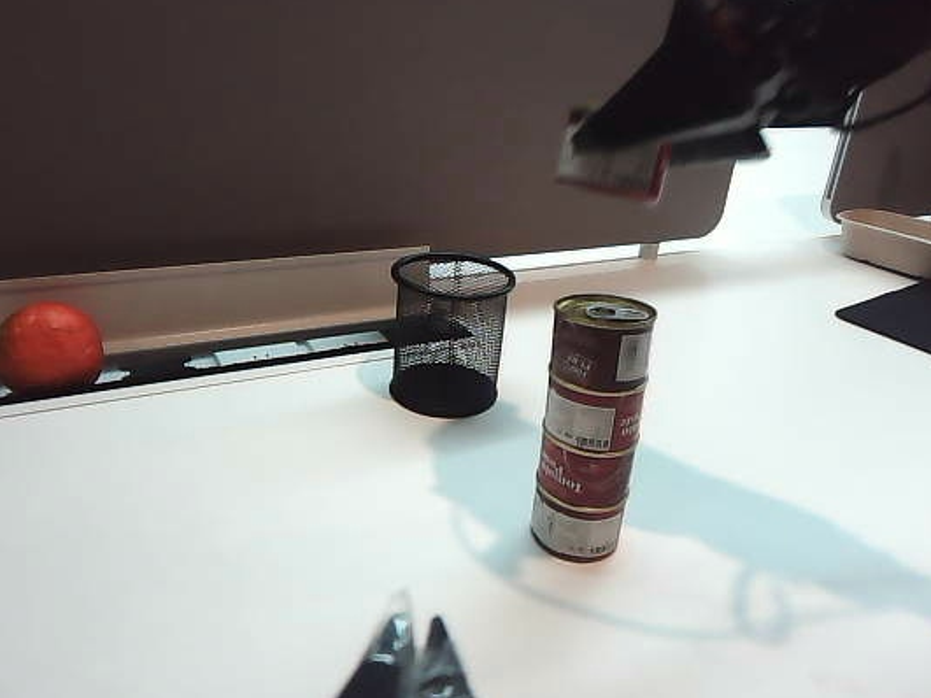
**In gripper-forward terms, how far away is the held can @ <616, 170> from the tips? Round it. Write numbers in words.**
Thirty centimetres

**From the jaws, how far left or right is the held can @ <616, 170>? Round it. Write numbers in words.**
Seven centimetres right

